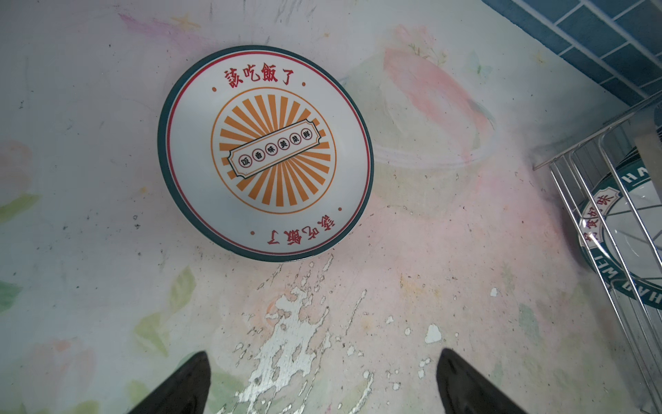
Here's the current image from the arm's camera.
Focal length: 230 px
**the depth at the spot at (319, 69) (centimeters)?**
That's 22.7 centimetres.

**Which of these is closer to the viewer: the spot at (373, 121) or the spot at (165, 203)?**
It's the spot at (165, 203).

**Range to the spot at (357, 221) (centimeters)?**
I'd estimate 21.5 centimetres.

